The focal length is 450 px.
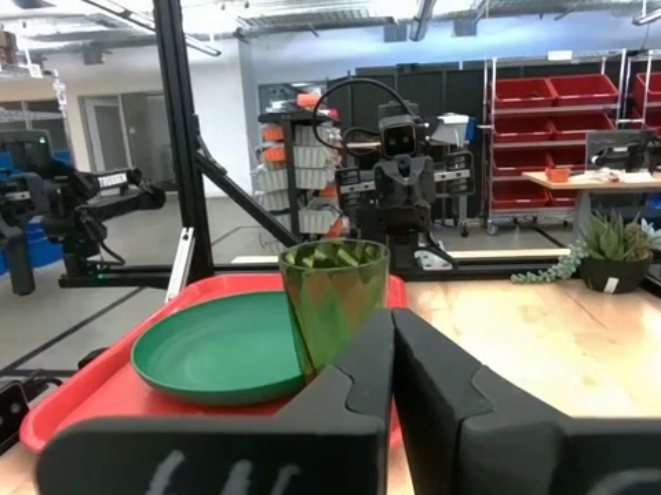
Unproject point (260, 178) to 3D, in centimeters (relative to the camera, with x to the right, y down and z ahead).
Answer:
(-42.8, -43.0, 278.3)

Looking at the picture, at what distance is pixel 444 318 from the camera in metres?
0.596

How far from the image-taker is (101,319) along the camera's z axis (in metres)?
3.079

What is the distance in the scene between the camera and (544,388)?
42.5cm

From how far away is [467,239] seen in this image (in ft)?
13.205

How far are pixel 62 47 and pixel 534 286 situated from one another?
19.869 ft

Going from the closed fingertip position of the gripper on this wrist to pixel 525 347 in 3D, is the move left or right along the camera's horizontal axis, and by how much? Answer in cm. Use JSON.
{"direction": "right", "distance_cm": 21.1}

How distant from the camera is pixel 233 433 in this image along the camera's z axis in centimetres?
3.5

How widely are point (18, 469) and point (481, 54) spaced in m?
5.498

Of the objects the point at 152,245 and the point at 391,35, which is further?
the point at 391,35

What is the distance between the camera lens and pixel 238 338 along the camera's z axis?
55.7 cm

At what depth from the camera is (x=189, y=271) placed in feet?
2.526

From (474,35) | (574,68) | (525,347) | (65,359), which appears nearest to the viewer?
(525,347)

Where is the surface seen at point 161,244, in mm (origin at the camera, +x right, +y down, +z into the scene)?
(-1515, -30, 4056)

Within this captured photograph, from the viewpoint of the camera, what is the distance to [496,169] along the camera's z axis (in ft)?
13.654

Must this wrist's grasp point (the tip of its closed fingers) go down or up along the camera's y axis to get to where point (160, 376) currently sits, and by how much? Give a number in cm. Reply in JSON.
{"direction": "down", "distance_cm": 11.3}

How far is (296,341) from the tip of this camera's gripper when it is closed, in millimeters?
258

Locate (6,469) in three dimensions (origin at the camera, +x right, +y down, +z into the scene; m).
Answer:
(-0.263, 0.180, 0.365)

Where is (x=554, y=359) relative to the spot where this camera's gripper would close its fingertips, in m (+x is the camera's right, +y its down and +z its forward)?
(0.230, 0.103, 0.366)

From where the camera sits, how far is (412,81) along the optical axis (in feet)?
14.081

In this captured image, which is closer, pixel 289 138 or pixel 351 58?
pixel 289 138

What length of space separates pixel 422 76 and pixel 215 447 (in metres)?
4.618

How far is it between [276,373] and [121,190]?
586mm

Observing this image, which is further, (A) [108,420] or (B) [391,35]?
(B) [391,35]

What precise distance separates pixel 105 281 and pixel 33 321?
9.340ft

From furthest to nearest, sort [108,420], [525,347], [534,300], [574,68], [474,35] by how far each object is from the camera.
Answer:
[474,35], [574,68], [534,300], [525,347], [108,420]

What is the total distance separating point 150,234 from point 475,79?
3.424m
